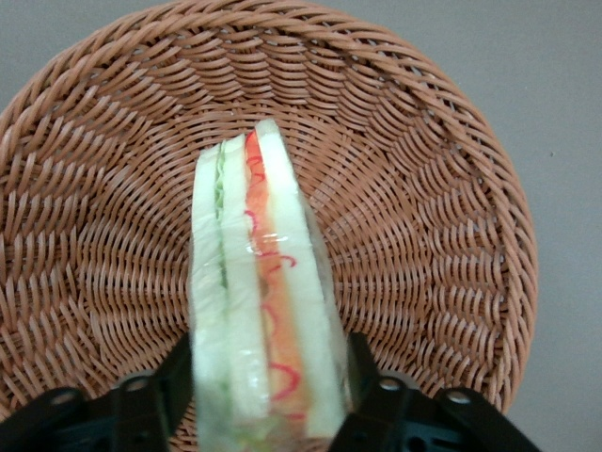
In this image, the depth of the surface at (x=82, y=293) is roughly 9 inches.
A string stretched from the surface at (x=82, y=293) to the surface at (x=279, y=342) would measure 6 inches.
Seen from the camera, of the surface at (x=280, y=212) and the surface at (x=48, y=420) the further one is the surface at (x=280, y=212).
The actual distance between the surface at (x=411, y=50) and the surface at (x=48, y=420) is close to 7 inches.
